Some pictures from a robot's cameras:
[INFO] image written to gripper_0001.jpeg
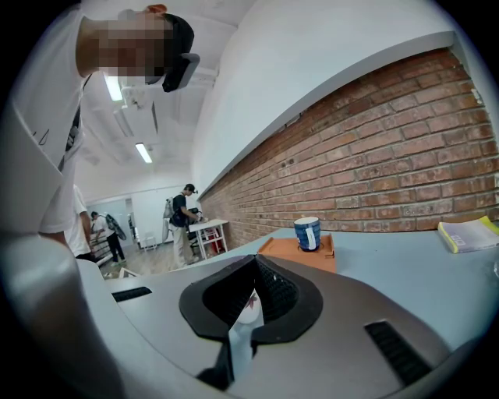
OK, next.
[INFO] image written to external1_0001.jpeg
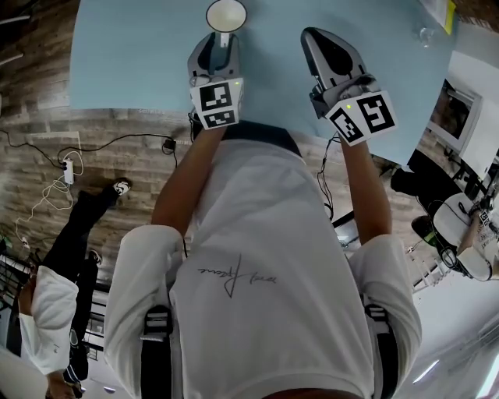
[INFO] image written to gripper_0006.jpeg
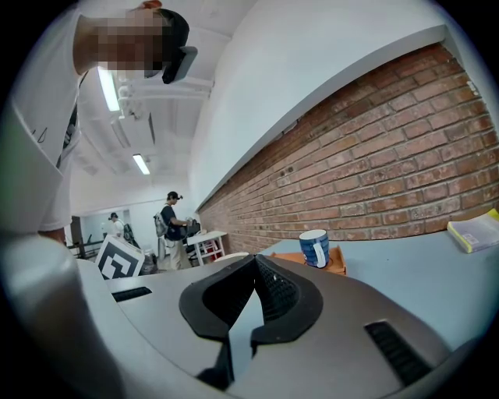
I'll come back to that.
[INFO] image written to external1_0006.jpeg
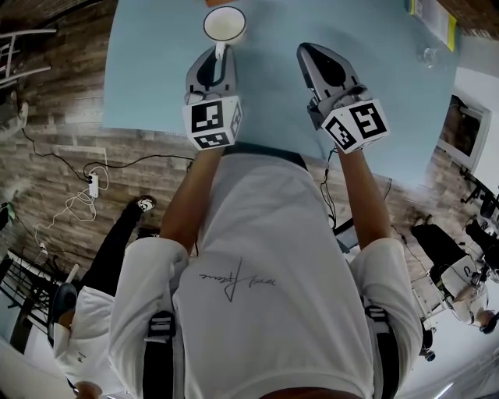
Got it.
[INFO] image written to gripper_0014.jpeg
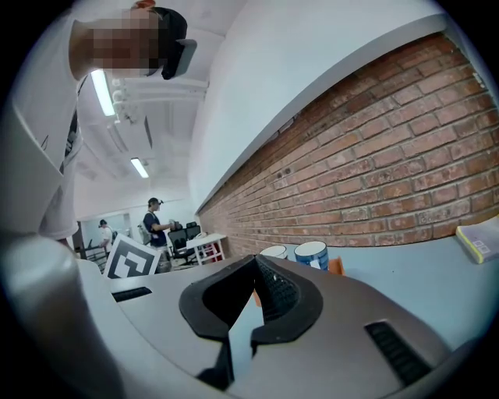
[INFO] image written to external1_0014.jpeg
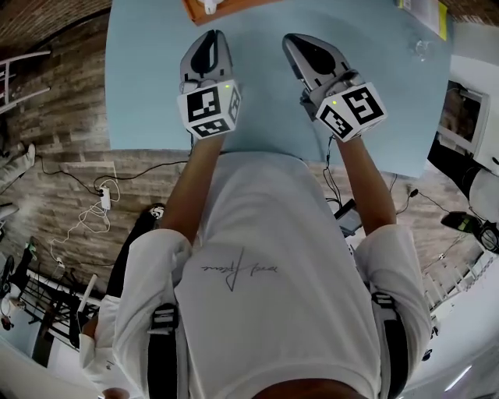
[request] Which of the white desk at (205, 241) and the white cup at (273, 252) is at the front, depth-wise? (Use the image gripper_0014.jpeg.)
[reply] Pretty sure it's the white cup.
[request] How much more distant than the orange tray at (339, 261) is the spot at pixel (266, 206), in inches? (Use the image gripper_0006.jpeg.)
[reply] It's 26.4 in farther away.
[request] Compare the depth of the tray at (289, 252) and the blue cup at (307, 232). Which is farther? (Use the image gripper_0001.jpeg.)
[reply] The tray is further away.
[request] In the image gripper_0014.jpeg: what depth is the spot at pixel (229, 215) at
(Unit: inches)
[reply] It's about 58.7 in away.
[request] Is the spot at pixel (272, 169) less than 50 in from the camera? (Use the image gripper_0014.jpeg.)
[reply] Yes
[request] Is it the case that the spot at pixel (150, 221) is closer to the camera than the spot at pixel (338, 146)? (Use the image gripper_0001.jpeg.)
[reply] No
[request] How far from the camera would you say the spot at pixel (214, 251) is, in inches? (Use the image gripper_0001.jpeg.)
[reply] It's about 97.8 in away.
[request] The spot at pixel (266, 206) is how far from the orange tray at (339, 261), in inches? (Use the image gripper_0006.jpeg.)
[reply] They're about 27.1 in apart.
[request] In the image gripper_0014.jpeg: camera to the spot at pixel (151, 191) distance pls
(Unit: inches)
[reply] 136.1 in from the camera.
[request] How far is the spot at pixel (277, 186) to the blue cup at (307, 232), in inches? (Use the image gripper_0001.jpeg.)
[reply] Approximately 22.9 in.
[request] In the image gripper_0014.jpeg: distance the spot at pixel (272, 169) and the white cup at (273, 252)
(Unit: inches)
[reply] My estimate is 22.3 in.
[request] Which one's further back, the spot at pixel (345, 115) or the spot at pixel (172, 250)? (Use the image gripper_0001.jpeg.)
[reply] I think the spot at pixel (172, 250).
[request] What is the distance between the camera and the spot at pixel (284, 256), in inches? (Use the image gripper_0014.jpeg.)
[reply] Maybe 10.4 in.
